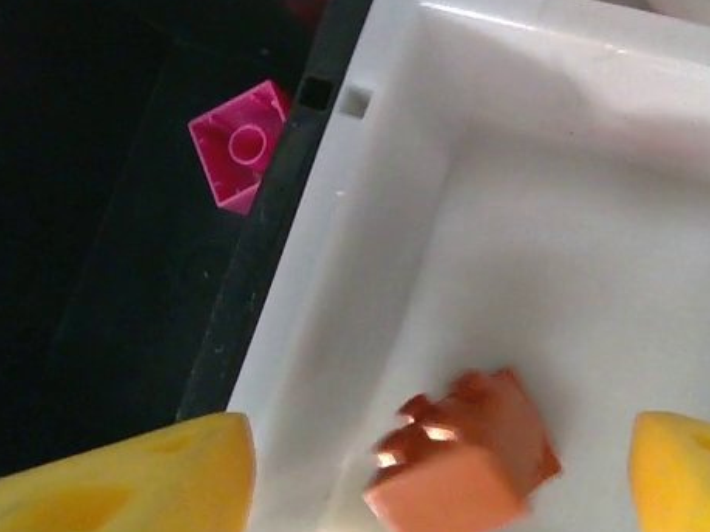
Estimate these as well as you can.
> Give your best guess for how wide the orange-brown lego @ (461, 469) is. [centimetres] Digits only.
3.4
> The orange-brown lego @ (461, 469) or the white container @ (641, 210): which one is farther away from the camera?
white container
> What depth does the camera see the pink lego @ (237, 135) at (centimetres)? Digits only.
19.9
